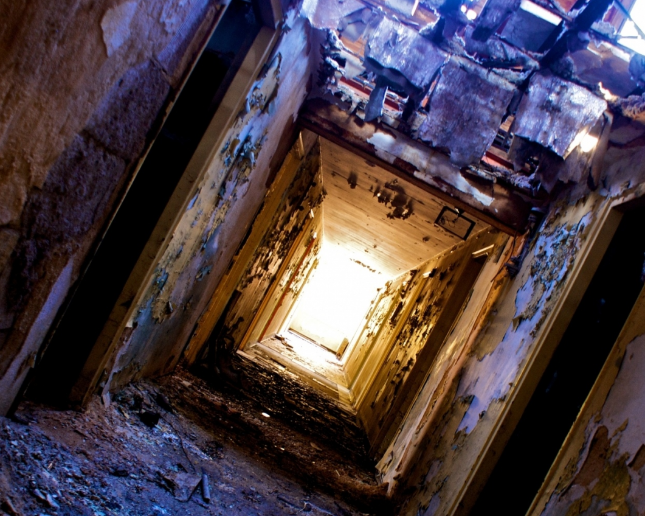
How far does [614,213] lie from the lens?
2.88 meters

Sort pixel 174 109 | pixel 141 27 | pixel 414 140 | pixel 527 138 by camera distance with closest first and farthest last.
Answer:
pixel 141 27, pixel 174 109, pixel 527 138, pixel 414 140

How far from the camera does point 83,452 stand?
7.19 feet

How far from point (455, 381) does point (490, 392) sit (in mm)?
812

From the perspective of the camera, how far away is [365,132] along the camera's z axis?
13.3ft

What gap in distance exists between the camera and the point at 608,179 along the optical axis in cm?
306

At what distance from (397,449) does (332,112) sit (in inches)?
129

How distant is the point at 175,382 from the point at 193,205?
222 centimetres

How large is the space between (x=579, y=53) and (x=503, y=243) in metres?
1.91

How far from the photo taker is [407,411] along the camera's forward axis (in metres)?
5.26

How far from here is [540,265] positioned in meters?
3.43

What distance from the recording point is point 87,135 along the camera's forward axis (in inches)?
66.5

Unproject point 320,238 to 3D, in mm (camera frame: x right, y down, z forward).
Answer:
(-44, -474, 11836)

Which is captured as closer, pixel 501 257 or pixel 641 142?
pixel 641 142

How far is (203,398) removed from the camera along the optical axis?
440cm

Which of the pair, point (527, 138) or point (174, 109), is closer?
point (174, 109)

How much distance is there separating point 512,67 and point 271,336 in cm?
1078

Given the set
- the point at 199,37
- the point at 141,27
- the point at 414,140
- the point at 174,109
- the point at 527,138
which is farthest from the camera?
the point at 414,140

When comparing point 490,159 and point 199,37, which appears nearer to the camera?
point 199,37

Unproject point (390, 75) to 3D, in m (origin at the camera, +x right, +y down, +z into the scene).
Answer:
(0.48, -1.27, 3.29)

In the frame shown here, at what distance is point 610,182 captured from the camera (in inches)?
119

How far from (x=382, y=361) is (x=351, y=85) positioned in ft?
16.9

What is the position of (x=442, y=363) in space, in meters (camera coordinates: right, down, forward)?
(1.21, 1.07, 4.63)
